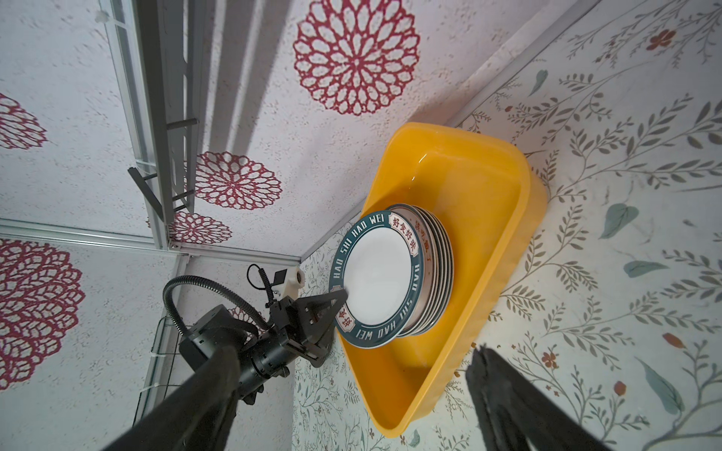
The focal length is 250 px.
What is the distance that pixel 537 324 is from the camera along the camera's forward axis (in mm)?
251

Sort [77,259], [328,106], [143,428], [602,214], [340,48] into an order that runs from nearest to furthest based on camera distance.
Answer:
[143,428] < [602,214] < [340,48] < [328,106] < [77,259]

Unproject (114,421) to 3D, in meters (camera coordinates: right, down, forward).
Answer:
(-0.586, 0.453, 0.602)

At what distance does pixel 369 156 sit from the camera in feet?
1.68

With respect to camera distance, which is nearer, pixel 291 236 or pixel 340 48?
pixel 340 48

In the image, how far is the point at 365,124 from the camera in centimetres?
44.2

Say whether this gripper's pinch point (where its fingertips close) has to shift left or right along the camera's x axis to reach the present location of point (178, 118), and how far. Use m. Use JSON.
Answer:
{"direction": "left", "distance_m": 0.188}

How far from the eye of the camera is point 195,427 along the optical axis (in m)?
0.07

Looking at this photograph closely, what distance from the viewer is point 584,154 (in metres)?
0.24

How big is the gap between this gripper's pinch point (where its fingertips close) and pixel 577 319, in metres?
0.24

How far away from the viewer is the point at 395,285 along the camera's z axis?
0.34 meters

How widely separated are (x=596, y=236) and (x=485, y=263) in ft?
0.35

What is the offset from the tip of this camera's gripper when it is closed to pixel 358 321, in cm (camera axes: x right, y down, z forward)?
(0.1, 8.9, 27.3)

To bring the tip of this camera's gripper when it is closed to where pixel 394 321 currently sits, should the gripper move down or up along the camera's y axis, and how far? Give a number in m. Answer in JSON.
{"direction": "down", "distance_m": 0.071}

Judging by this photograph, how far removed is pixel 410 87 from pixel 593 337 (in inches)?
13.91

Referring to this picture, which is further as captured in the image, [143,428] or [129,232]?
[129,232]

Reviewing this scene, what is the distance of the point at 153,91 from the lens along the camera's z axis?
21.6 centimetres

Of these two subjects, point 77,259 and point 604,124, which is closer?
point 604,124

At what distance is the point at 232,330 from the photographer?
354 mm

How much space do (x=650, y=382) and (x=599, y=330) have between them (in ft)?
0.13

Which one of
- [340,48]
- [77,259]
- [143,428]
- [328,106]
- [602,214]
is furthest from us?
[77,259]

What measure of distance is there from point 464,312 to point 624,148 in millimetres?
193

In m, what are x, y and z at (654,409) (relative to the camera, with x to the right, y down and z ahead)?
(0.213, 0.128, 0.181)

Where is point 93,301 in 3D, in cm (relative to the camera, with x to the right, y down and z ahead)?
(-69.7, 20.2, 65.9)

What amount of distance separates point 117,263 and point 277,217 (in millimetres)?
472

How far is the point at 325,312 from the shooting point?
15.87 inches

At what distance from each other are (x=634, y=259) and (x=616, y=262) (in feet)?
0.04
